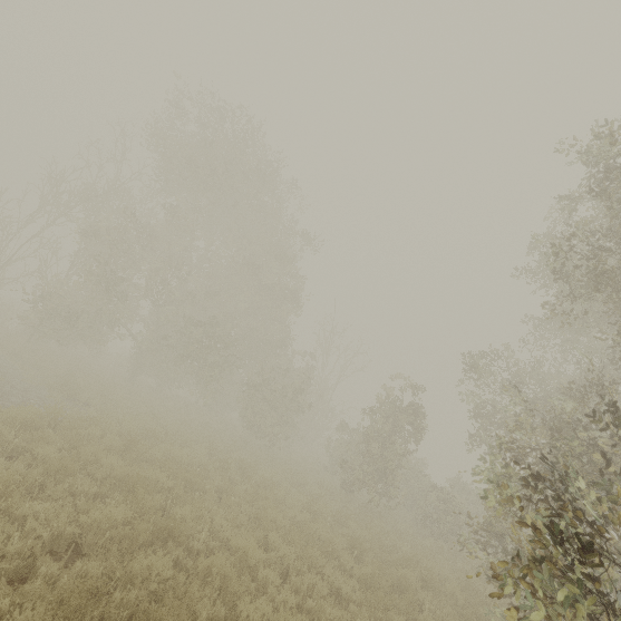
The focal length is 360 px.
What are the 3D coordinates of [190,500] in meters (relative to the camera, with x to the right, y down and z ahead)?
(-2.68, 4.25, 7.86)

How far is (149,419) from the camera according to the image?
528 inches

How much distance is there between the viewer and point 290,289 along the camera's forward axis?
888 inches

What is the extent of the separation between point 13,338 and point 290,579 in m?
19.6

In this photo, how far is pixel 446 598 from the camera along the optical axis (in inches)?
339

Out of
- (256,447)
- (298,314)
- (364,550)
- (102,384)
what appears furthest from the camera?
(298,314)

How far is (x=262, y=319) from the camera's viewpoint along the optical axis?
2526cm

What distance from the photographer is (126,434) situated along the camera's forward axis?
11427 millimetres

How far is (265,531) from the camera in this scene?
805 centimetres

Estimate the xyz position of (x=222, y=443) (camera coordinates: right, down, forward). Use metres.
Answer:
(-3.99, 6.08, 16.10)

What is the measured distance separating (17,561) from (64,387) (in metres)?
12.0

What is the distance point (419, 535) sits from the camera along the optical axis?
15734 millimetres

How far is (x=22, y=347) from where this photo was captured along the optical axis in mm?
18989

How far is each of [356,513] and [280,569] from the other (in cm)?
871

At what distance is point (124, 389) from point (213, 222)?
12.2 meters

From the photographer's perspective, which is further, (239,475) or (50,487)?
(239,475)

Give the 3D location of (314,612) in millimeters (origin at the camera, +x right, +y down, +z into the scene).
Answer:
(78, 5138, 5800)

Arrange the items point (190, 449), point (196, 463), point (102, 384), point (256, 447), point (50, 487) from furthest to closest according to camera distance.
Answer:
point (256, 447), point (102, 384), point (190, 449), point (196, 463), point (50, 487)

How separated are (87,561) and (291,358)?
71.9ft

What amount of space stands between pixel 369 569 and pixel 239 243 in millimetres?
20219

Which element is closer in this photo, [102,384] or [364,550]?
[364,550]

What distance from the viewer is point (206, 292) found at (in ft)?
65.2

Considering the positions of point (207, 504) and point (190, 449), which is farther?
point (190, 449)
